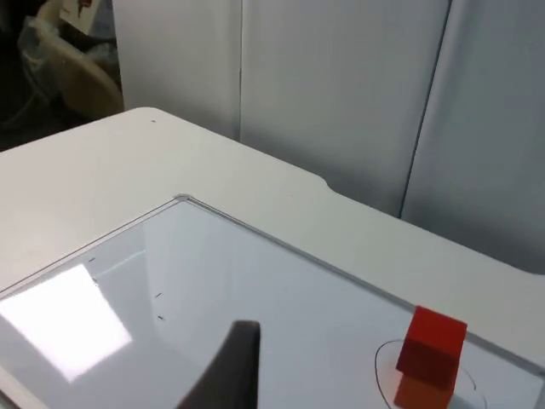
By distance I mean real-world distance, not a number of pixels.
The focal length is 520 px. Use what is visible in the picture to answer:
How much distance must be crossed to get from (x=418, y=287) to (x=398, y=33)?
383 mm

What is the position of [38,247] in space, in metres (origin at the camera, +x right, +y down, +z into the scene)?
(-0.323, 0.039, 0.727)

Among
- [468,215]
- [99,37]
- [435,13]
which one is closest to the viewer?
[435,13]

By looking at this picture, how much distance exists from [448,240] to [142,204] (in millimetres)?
488

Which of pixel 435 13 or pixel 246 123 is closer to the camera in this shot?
pixel 435 13

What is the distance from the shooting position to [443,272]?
2.439 feet

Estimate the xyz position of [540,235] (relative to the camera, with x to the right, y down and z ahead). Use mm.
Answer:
(405, 24, 791)

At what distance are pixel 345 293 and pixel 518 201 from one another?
320 mm

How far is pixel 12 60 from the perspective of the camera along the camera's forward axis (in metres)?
2.114

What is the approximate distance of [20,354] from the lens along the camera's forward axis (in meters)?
0.565

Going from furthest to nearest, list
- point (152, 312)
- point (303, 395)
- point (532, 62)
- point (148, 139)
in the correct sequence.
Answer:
point (148, 139), point (532, 62), point (152, 312), point (303, 395)

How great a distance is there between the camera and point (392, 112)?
85.7 centimetres

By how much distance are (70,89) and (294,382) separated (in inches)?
73.82

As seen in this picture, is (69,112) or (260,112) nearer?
(260,112)

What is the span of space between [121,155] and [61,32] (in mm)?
1374

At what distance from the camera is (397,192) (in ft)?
3.009

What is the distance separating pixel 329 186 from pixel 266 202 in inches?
7.49

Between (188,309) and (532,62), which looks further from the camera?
(532,62)

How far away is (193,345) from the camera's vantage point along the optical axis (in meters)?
0.588

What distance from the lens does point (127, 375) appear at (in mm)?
549

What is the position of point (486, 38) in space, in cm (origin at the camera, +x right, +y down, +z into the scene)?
(29.3, -24.7, 71.6)

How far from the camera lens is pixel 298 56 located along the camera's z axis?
3.051ft

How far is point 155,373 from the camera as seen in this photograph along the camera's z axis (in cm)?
55.3
